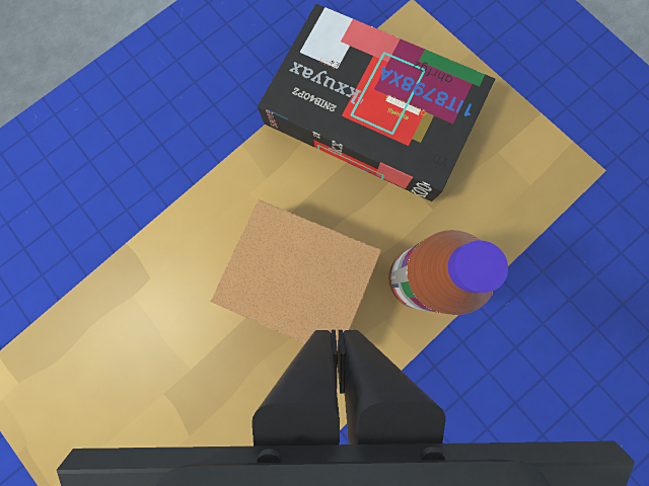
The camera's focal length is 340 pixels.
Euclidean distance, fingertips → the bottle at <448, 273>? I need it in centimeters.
11.5 centimeters.
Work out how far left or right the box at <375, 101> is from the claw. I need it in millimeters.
Right: 51 millimeters.
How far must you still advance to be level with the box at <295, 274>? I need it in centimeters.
16.2 centimeters.
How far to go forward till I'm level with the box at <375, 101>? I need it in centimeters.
25.1 centimeters.
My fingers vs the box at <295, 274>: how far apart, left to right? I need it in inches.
Left: 1.0 inches.
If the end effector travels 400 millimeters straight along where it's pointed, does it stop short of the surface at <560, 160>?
Nope.
